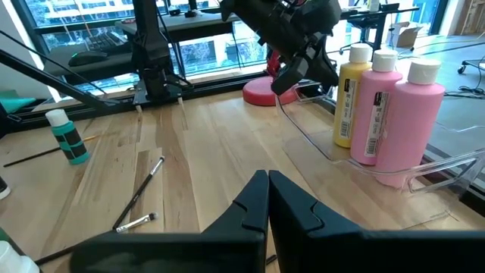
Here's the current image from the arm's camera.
With x increasing rightward, is the step dx from the image centre to the small teal bottle at column 71, row 144 positive?
Answer:
No.
Suppose a depth sensor read the white cap at column 425, row 67 as exactly as far away as the small teal bottle at column 71, row 144, and the reading for the small teal bottle at column 71, row 144 was accurate. Was the reading for the white cap at column 425, row 67 too high or too low?
Answer:
Too high.
Does the small teal bottle at column 71, row 144 sit sideways between the white cap at column 425, row 67 and the image's left edge?
Answer:
Yes.
If you stood in front of the camera facing into its lens, which hand would be on the side of the white cap at column 425, row 67: left or right?
Answer:
Left.
In the OpenGL convention, where the camera looks down the negative z axis, which object has the more negative z value, the white cap at column 425, row 67 or the small teal bottle at column 71, row 144?
Answer:
The small teal bottle.
